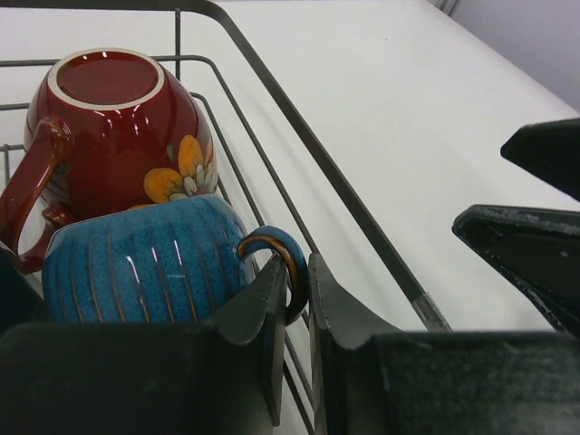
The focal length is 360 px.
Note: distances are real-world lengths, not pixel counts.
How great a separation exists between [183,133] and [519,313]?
28.2 centimetres

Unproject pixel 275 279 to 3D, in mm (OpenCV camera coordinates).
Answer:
(-6, 20, 113)

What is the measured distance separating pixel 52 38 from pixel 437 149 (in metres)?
0.424

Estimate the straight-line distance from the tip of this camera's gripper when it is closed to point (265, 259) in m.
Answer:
0.104

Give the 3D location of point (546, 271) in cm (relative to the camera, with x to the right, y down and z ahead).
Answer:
(6.7, 1.4, 9.3)

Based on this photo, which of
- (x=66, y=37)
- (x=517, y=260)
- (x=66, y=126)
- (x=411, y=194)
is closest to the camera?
(x=517, y=260)

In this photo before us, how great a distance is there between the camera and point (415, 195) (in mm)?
335

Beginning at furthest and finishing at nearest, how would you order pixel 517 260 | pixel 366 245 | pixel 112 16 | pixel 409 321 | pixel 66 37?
1. pixel 112 16
2. pixel 66 37
3. pixel 366 245
4. pixel 409 321
5. pixel 517 260

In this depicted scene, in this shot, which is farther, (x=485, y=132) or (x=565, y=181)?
(x=485, y=132)

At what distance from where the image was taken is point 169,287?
0.400ft

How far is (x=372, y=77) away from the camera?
0.451m

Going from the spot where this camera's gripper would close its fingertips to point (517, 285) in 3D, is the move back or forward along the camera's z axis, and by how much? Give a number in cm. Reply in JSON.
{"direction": "back", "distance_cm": 4.7}

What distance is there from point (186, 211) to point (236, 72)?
304mm

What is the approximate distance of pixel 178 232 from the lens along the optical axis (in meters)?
0.130

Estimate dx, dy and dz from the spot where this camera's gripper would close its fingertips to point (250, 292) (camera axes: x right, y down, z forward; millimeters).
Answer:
(-14, 2, -48)

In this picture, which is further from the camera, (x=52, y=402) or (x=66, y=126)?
(x=66, y=126)

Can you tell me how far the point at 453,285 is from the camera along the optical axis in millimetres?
281

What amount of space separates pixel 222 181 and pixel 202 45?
21.4 centimetres

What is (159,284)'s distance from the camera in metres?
0.121

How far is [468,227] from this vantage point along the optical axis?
10.4 cm

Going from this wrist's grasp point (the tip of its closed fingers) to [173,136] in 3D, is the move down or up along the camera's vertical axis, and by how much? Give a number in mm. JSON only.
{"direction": "up", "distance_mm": 63}

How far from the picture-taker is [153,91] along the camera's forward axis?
185mm

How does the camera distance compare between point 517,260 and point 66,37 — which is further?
point 66,37

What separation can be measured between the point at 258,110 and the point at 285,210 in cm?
13.1

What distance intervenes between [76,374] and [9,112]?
0.357 meters

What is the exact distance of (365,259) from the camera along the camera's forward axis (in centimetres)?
27.9

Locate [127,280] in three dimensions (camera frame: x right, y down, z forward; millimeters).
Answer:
(-57, 21, 119)
